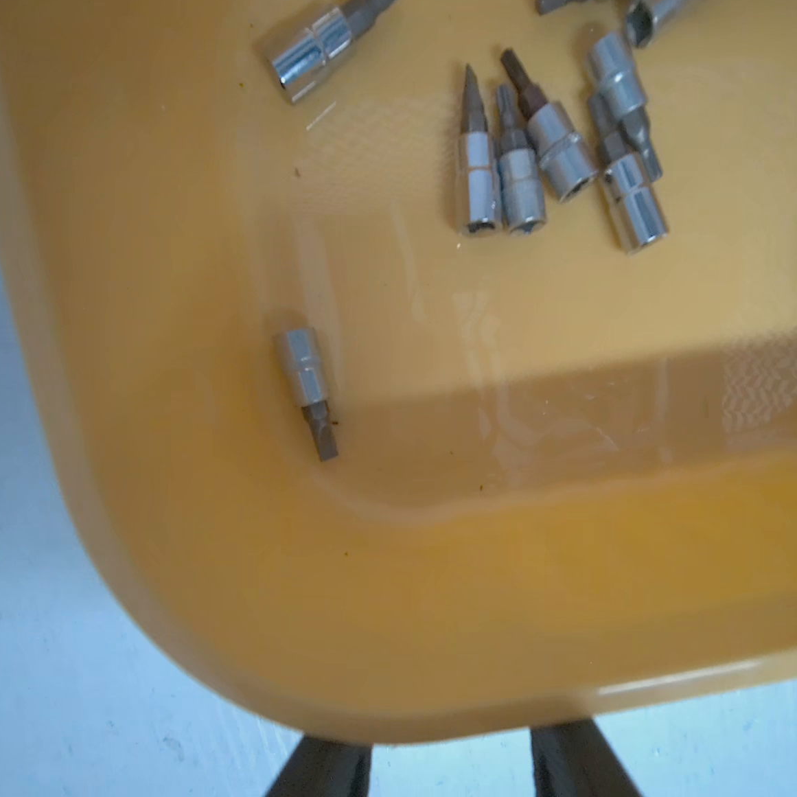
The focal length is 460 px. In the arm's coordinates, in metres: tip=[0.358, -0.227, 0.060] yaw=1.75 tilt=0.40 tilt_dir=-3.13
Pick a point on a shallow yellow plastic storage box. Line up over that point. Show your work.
Shallow yellow plastic storage box: at (686, 472)
Going straight down, the gripper lands at: (413, 662)
Error right in the picture ≈ 0.085 m
Error up in the picture ≈ 0.026 m
Picture right, in the arm's axes = (cos(yaw), sin(yaw)) = (cos(1.75), sin(1.75)) = (-0.178, 0.984)
Picture up, in the arm's axes = (-sin(yaw), cos(yaw)) = (-0.984, -0.178)
Move = error right * picture right + error up * picture up = 0.085 * (-0.178, 0.984) + 0.026 * (-0.984, -0.178) = (-0.041, 0.079) m
Goal = tip + move = (0.358, -0.227) + (-0.041, 0.079) = (0.317, -0.148) m
Length of the move = sqrt((-0.041)^2 + 0.079^2) = 0.089 m
Lined up already (within 0.02 m)? 0.089 >= 0.02, so no
